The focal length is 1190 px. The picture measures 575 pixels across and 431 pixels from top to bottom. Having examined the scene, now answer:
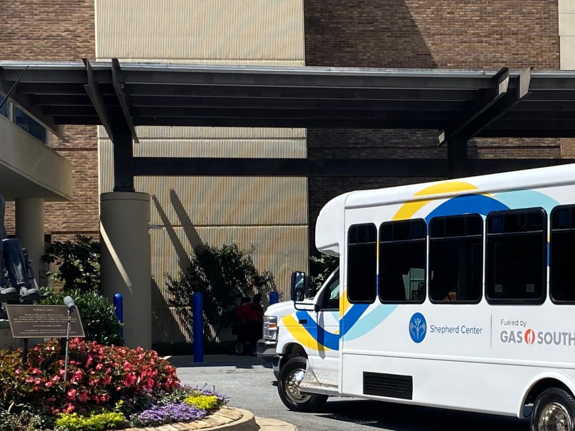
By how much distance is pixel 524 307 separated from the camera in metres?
11.9

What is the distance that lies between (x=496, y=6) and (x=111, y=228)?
61.6 ft

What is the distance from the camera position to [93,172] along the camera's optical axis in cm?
3846

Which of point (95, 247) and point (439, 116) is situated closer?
point (439, 116)

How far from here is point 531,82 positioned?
83.3 feet

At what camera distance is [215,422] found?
43.8ft

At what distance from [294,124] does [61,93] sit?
21.5 ft

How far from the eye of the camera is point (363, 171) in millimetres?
26585

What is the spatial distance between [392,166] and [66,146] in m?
13.6

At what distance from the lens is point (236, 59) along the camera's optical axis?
36.6 m

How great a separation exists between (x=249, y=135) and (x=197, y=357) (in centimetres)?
1017

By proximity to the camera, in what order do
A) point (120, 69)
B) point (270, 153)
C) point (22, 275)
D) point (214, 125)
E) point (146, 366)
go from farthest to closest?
point (270, 153) > point (214, 125) > point (120, 69) > point (22, 275) > point (146, 366)

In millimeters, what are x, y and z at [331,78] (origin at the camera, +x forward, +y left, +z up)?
(26137, -972, 2970)

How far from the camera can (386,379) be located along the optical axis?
14.0 metres

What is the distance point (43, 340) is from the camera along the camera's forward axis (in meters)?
14.8

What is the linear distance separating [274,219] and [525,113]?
10.3 meters

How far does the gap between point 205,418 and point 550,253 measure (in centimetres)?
450

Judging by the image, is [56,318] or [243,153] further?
[243,153]

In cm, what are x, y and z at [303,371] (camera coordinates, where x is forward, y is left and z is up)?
(1618, -21, -212)

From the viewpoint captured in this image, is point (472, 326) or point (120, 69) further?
point (120, 69)

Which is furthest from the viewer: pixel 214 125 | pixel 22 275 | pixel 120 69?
pixel 214 125

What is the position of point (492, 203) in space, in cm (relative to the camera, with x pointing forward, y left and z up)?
(1240, -215, 14)

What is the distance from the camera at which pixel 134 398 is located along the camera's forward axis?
44.8 feet
